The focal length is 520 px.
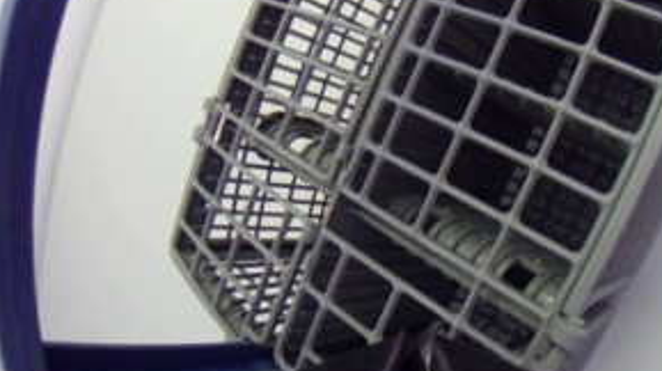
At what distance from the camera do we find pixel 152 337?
447mm

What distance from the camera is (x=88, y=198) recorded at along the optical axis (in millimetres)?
571

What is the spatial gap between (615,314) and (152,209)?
390 mm

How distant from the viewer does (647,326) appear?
0.604ft

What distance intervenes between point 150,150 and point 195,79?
90 mm

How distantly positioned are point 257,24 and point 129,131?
14.31 inches

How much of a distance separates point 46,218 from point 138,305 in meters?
0.33

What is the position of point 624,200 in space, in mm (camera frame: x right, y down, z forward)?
(64, 3, 101)

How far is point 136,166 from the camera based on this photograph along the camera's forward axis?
0.49 m

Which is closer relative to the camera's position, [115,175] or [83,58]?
[115,175]

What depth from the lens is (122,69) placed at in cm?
53.9

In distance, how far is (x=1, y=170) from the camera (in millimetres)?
78

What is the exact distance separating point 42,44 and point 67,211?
0.62 m

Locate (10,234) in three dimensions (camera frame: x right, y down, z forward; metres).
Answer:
(-0.060, 0.008, 0.083)

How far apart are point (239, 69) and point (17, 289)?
128 mm

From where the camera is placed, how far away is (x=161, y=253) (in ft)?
1.44

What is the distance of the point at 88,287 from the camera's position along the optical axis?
1.836 ft

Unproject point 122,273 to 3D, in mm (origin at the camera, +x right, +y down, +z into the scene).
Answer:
(-214, 86, 494)

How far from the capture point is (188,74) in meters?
0.43
